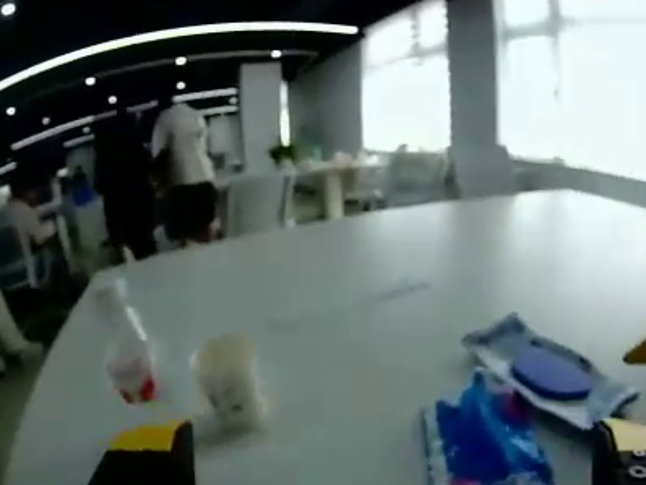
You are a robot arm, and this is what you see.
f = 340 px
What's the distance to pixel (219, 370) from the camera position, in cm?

32.2 centimeters

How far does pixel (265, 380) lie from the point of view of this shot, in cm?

38.7 centimeters

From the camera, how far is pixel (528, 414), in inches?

10.4 inches

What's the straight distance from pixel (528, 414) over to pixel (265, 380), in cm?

29.9 centimeters

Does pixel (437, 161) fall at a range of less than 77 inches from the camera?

no

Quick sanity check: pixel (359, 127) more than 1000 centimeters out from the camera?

no

